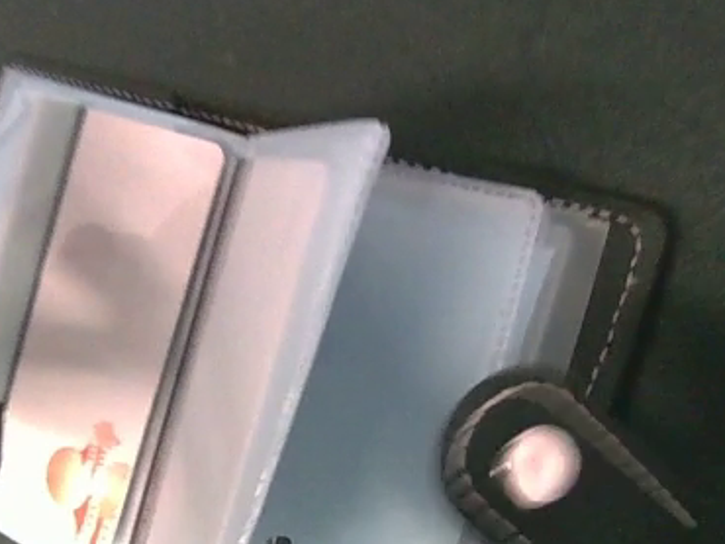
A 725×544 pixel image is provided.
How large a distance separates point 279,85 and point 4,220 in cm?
6.7

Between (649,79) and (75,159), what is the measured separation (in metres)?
0.11

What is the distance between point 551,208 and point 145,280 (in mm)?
77

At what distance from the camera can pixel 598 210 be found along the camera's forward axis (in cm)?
12.2

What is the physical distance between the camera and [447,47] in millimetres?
137

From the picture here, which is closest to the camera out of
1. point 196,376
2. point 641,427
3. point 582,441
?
point 582,441

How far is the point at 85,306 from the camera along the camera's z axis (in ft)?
0.50

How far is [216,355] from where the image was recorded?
0.430 feet

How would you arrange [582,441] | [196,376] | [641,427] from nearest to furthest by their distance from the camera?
[582,441]
[641,427]
[196,376]

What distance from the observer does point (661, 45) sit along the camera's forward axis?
0.12 metres

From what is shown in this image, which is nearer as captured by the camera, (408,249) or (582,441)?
(582,441)

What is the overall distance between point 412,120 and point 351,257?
2.8cm

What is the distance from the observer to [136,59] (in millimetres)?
170

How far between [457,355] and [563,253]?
0.02 metres

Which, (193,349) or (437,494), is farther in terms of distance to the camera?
(193,349)

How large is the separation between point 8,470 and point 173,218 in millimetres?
66

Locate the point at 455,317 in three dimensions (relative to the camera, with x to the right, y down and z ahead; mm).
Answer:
(15, 7, 120)

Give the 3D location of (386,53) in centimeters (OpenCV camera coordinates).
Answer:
(0.4, -4.0, 14.3)

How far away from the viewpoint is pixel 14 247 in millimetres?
163

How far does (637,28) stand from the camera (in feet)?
0.40

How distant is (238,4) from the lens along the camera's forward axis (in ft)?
0.52

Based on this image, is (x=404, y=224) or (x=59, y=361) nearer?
(x=404, y=224)

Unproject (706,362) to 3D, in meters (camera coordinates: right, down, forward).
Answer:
(0.051, 0.013, 0.113)
